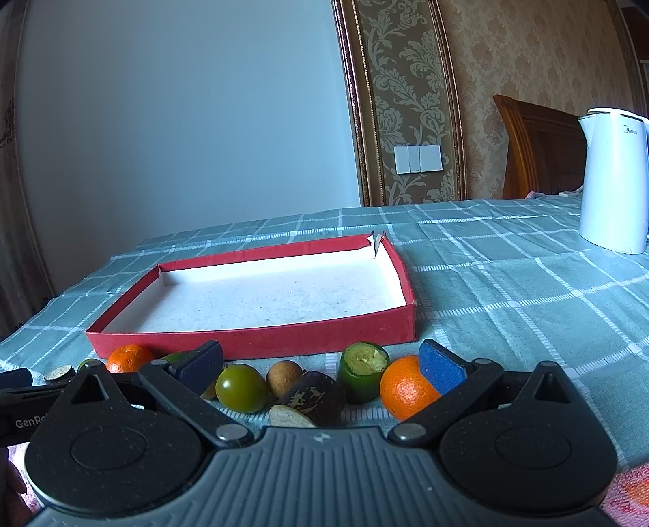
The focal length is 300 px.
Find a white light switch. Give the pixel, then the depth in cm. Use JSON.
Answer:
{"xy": [416, 160], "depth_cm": 90.1}

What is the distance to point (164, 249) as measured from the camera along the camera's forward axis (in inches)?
24.08

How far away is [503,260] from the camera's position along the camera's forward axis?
341mm

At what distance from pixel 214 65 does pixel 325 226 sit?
0.677 m

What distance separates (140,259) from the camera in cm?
58.1

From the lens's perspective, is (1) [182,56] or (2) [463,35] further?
(2) [463,35]

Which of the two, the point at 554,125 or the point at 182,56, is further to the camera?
the point at 554,125

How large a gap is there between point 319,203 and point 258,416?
0.845 meters

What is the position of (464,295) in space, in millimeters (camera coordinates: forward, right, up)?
(285, 146, -25)

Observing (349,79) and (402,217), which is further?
(349,79)

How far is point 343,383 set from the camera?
0.178 m

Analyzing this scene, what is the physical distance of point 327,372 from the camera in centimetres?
21.6

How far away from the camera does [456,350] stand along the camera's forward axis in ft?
0.691

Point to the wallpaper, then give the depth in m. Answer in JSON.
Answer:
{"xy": [527, 81], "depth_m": 0.923}

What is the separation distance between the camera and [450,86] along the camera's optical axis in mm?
834

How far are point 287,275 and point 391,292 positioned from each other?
13.7 centimetres

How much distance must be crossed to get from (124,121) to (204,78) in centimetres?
30.6

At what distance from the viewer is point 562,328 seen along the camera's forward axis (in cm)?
20.2

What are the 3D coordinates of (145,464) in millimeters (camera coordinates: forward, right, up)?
(41, -33, -36)

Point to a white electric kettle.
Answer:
(615, 183)

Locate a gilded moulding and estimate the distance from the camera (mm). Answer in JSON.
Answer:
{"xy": [353, 101], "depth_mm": 798}
